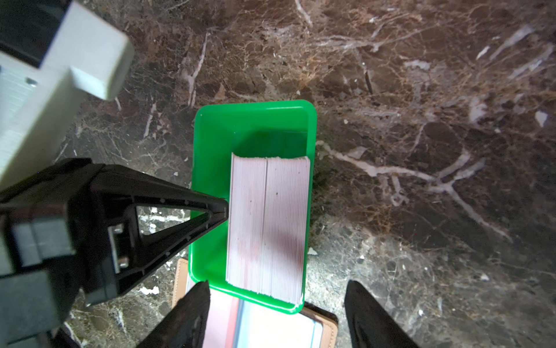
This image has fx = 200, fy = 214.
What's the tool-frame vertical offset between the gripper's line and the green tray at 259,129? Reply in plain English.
The up/down move of the end effector in its own frame that lines it up with the green tray at 259,129 is 48 mm up.
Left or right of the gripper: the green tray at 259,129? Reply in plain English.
The green tray at 259,129 lies to the gripper's left.
